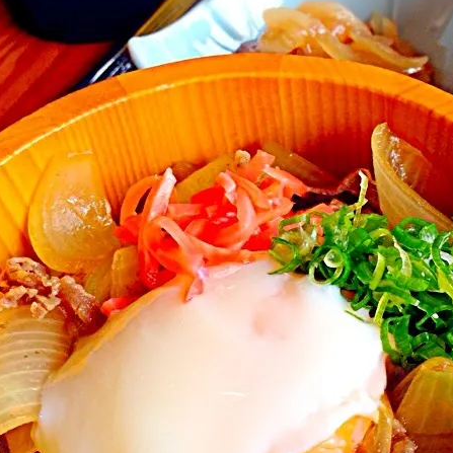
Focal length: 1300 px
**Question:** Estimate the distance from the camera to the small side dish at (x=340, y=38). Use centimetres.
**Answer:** ~45.0 cm

